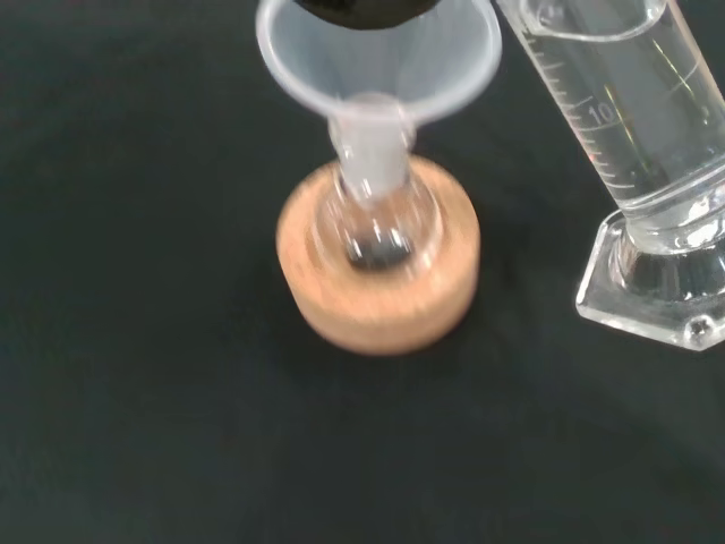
Can you tell how far the small round flask at column 373, row 220 is from the camera, in centimeters?
Answer: 24.7 centimetres.
At what distance from the camera does the black cloth at column 137, row 340 appear, in centimeters?
Answer: 29.1 centimetres.
What's the z-distance of the spot at column 630, row 383 from the camera, in centimeters?
Answer: 26.3 centimetres.
How far away from the viewer does the spot at column 129, row 295 sit, in centimeters?
Answer: 30.2 centimetres.
Quick one: depth of the spot at column 427, row 401, in centimeters?
Answer: 26.7 centimetres.
Can you measure the small round flask at column 373, row 220 to the black cloth at column 137, row 340, in centimeters?
Answer: 11.8 centimetres.
how far away is the spot at column 280, row 470 from the camera in this shot
[centimeters]
Answer: 26.0 centimetres.
how far between the spot at column 331, row 494 and the spot at column 427, row 401
[centimeters]
Answer: 5.0 centimetres.
